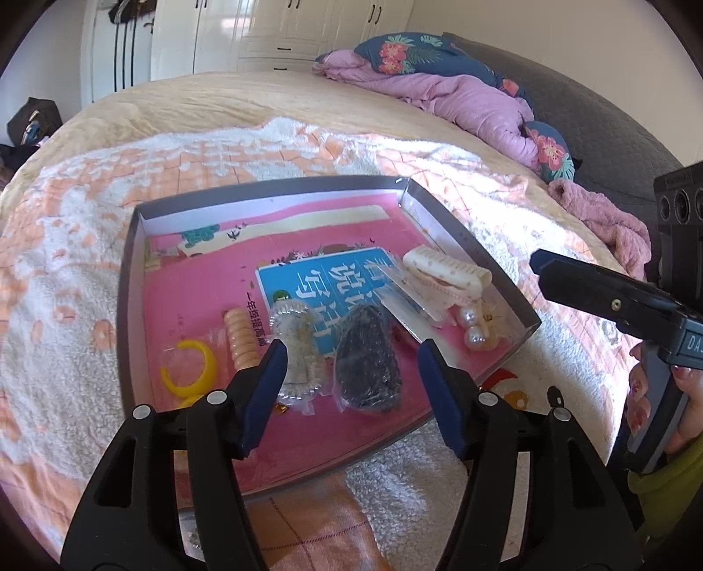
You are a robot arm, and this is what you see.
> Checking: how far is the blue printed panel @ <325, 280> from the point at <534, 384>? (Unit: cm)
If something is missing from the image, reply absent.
21 centimeters
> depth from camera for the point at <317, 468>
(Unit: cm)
12 centimeters
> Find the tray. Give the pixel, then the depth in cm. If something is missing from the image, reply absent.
<132, 280>, 15 centimeters
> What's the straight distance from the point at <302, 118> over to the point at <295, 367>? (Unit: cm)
54 centimeters
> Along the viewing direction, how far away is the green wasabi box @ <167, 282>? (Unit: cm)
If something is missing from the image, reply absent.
absent
